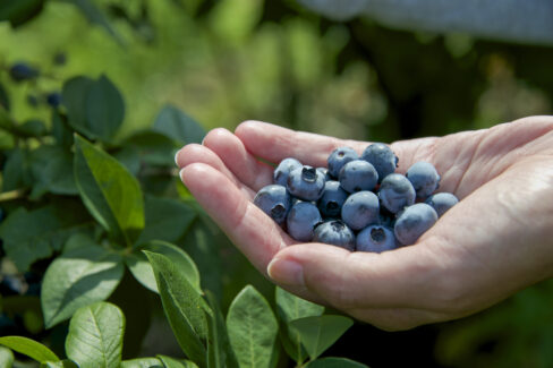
**Question:** Counting whichever dimension is longest, which is bigger, the blueberry at <414, 222> or the handful of blueberries?
**Answer:** The handful of blueberries wins.

**Question:** Tell me the distance between the camera and the blueberry at <414, 222>. (in inches)
**Answer:** It's about 12.5 inches away.

